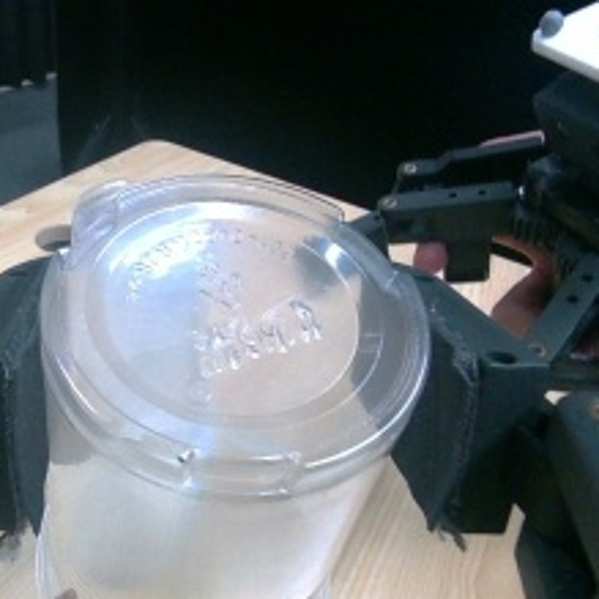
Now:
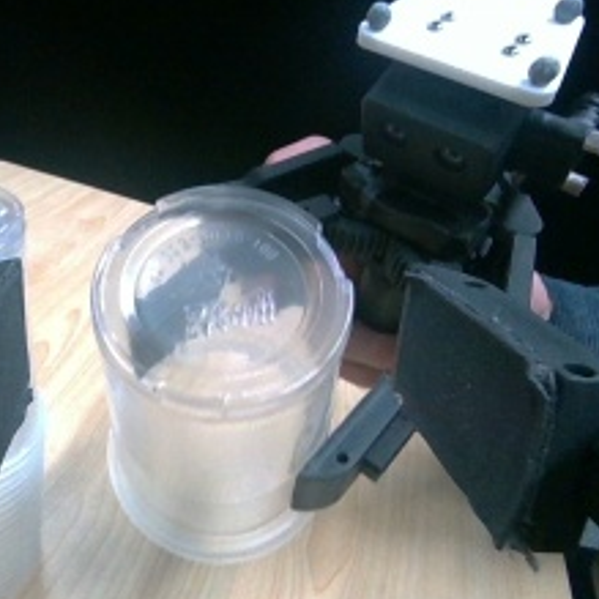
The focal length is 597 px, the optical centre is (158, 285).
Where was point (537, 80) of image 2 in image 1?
moved
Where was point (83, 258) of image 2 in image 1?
hidden
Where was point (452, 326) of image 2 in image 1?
on the gripper
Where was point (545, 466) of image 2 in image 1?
on the gripper
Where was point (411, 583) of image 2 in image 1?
out of view
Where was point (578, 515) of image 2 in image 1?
on the gripper
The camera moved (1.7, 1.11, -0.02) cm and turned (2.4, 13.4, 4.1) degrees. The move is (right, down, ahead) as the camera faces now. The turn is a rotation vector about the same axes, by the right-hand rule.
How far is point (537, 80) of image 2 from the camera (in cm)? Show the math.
Same point in image 1: it moved, so can't triangulate
Estimated depth ≈ 16.3 cm
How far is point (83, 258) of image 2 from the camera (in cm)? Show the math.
Same point in image 1: hidden, so can't triangulate
Estimated depth ≈ 54.9 cm
